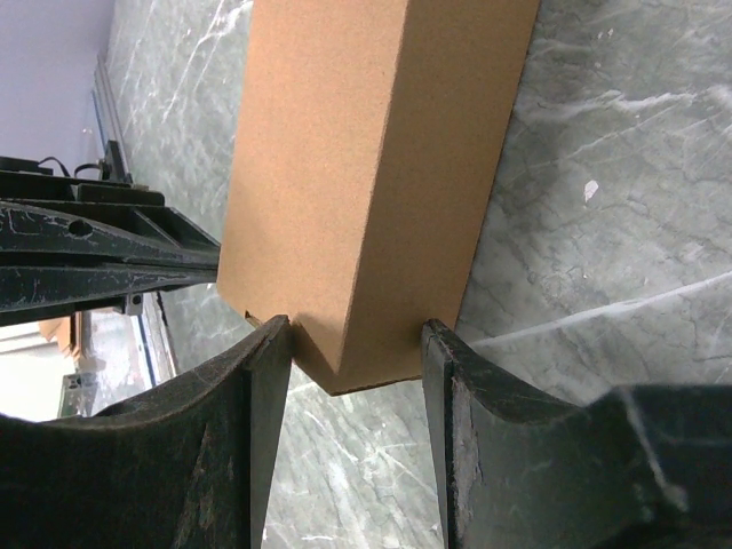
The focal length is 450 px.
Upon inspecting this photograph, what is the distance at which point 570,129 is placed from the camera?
131mm

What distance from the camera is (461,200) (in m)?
0.142

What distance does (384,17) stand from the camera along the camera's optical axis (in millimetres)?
116

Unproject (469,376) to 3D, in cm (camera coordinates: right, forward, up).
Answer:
(1.8, 8.7, -2.1)

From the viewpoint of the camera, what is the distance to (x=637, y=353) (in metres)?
0.118

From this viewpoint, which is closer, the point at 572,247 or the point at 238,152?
the point at 572,247

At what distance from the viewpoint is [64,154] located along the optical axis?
30.53 inches

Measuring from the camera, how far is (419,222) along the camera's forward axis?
0.132 meters

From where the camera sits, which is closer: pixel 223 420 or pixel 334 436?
pixel 223 420

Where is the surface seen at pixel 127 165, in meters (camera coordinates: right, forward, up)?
(-0.304, 0.548, 0.130)

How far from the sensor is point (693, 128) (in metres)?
0.108

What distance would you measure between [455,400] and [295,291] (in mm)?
74

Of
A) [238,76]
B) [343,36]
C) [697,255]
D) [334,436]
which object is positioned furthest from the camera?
[238,76]

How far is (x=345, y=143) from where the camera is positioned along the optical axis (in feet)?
0.418

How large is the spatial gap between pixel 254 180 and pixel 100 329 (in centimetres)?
65.4

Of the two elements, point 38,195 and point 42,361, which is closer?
point 38,195

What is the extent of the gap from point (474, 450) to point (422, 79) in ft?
0.300

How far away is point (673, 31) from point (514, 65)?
41 millimetres

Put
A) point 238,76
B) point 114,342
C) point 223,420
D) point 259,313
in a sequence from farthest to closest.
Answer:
point 114,342 → point 238,76 → point 259,313 → point 223,420

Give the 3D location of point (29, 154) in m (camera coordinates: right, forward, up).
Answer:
(-0.581, 0.747, 0.195)

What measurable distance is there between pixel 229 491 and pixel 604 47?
5.68 inches

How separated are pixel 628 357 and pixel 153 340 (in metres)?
0.452

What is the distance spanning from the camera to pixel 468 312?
0.160m
